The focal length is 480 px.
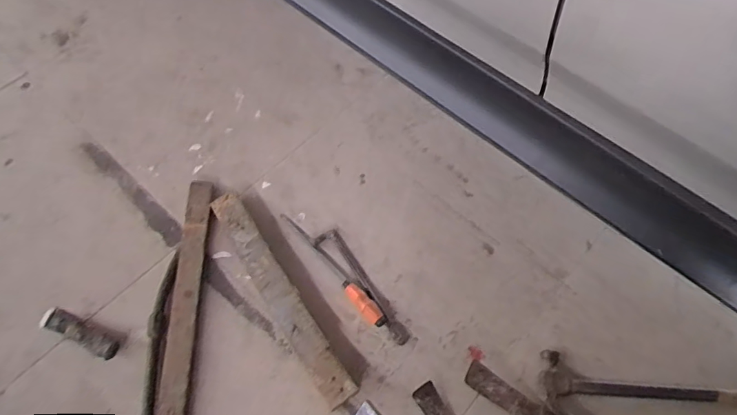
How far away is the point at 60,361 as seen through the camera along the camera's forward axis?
77.5cm

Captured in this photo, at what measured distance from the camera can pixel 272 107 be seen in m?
1.091

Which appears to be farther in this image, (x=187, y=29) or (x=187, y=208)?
(x=187, y=29)

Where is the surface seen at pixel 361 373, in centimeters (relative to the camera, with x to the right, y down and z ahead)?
(-1.1, 28.2, 82.3)

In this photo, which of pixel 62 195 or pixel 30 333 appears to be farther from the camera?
pixel 62 195

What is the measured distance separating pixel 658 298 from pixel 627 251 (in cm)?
10.3

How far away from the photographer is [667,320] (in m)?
0.915

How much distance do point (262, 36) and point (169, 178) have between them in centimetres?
45.8

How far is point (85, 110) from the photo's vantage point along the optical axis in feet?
3.458

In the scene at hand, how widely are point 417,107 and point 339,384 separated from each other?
2.085ft

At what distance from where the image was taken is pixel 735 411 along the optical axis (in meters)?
0.848

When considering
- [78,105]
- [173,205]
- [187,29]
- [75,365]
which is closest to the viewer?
[75,365]

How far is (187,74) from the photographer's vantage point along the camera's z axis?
114.2cm

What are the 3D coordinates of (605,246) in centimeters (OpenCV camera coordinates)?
(48.2, 7.9, 98.5)

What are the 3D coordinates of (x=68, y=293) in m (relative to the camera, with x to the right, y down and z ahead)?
(-0.546, 0.156, 0.880)

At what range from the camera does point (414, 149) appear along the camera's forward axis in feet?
3.492

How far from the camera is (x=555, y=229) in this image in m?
1.007

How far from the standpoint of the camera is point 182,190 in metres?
0.969

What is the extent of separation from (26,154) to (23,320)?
0.349 meters

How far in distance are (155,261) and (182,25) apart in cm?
62.8

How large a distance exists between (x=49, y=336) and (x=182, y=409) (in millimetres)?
259

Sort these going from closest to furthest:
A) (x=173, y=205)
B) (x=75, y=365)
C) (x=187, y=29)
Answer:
(x=75, y=365) → (x=173, y=205) → (x=187, y=29)

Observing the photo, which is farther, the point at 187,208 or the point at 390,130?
the point at 390,130
